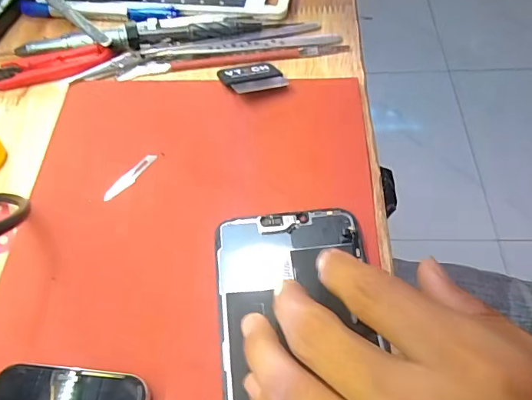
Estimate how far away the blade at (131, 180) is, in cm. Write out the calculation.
Endpoints: (103, 200), (157, 155)
True size ≈ 4.0 cm
Size in pixels = sqrt((157 - 103)^2 + (200 - 155)^2) = 70 px
Focal length ≈ 430 px
Depth = focal length * true size / size in pixels = 430 * 4.0 / 70 = 24.6 cm
